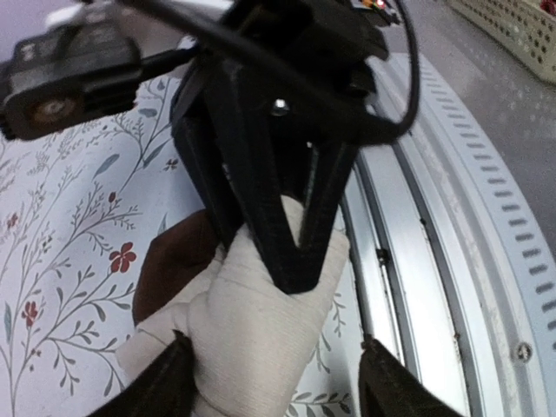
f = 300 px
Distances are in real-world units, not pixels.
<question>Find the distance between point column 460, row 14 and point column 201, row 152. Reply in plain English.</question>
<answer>Somewhere around 528 millimetres.</answer>
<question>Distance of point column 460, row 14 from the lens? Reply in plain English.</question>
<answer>Roughly 370 millimetres from the viewpoint.</answer>
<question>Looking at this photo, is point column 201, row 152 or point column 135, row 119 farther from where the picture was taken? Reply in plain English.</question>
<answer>Point column 135, row 119 is more distant.</answer>
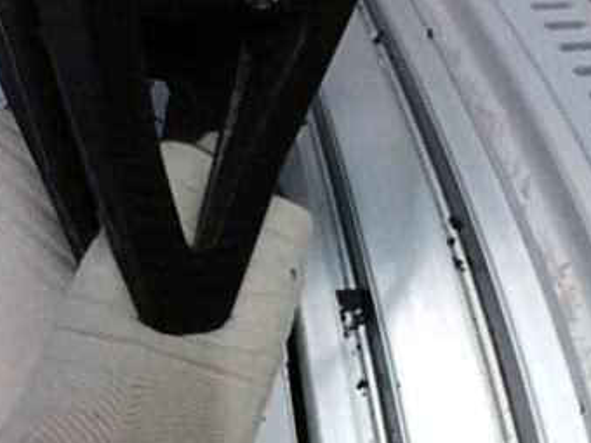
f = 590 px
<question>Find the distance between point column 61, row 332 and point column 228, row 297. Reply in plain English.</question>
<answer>Somewhere around 31 millimetres.</answer>
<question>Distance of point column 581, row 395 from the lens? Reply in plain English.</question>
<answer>Roughly 119 millimetres from the viewpoint.</answer>
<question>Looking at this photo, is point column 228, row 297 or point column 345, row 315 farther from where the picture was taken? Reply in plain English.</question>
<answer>Point column 345, row 315 is more distant.</answer>
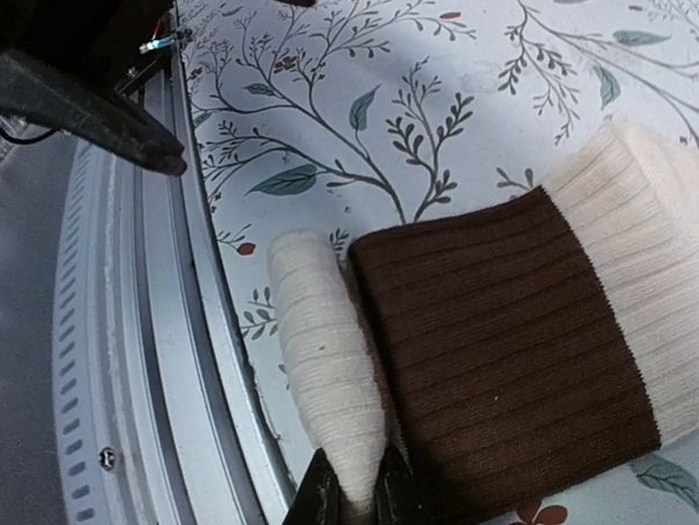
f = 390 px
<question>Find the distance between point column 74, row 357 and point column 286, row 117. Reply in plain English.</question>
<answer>Somewhere around 165 millimetres.</answer>
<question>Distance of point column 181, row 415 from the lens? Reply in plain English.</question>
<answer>Roughly 128 millimetres from the viewpoint.</answer>
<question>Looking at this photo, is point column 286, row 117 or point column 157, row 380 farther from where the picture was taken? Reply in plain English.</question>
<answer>Point column 286, row 117 is more distant.</answer>
